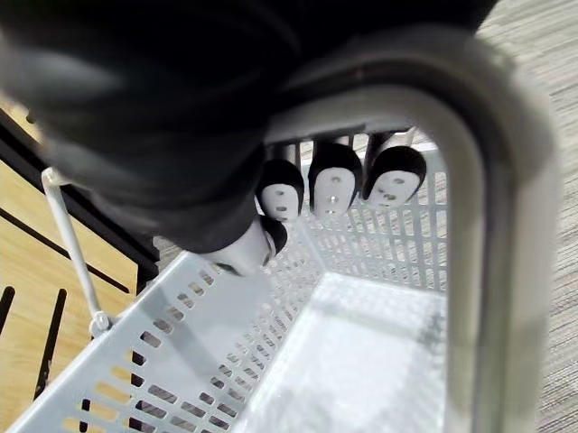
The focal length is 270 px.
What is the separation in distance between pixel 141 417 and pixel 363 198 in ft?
0.80

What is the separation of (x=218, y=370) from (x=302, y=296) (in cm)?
14.1

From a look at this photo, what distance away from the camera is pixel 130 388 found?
213mm

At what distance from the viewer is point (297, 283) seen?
14.03 inches

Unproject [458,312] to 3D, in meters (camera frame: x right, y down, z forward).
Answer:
(0.038, 0.019, 0.059)

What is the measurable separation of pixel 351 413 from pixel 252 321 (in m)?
0.14

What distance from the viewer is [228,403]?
0.29 metres

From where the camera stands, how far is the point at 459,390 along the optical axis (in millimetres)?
63

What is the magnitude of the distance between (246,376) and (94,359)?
0.17 m

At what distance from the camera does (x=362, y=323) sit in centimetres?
34.2

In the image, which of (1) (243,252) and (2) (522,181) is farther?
(1) (243,252)

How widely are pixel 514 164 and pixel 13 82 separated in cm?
8.3

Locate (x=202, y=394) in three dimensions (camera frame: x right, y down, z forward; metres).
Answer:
(-0.077, 0.164, 0.266)

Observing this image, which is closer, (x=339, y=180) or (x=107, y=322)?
(x=339, y=180)

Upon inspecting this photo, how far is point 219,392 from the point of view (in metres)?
0.28

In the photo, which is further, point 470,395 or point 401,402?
point 401,402

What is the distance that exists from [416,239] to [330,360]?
0.579ft

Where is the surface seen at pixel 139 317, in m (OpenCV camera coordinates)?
(-0.110, 0.071, 0.212)

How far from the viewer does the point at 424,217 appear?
0.836ft

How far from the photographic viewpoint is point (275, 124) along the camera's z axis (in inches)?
2.50

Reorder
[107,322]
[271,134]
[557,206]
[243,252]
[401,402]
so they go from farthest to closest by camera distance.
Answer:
[401,402] > [107,322] > [243,252] > [271,134] > [557,206]

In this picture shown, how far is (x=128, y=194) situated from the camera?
6.1 cm

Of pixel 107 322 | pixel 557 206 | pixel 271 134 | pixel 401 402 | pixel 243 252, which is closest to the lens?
pixel 557 206
